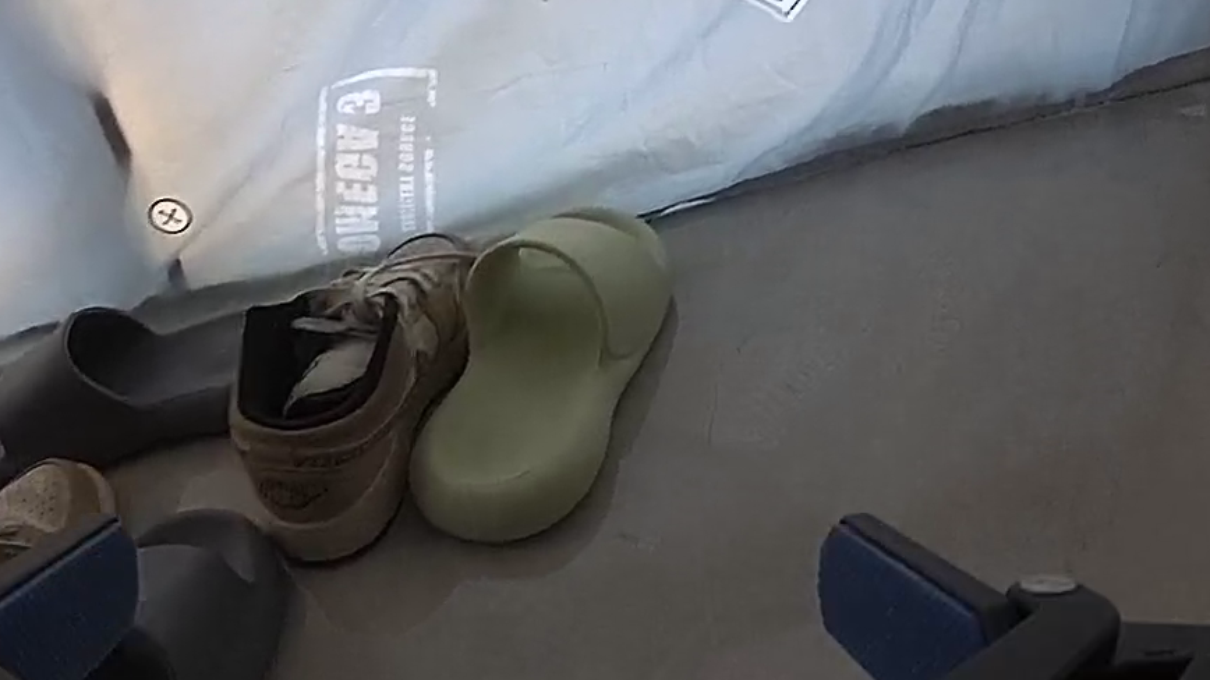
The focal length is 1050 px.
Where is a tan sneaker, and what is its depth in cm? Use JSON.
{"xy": [345, 368], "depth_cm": 55.6}
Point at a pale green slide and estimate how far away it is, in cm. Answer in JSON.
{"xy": [569, 298], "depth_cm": 59.6}
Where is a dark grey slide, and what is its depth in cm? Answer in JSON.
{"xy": [113, 386], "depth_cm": 65.3}
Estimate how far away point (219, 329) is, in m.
0.701
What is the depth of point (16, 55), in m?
0.637
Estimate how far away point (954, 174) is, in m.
0.698
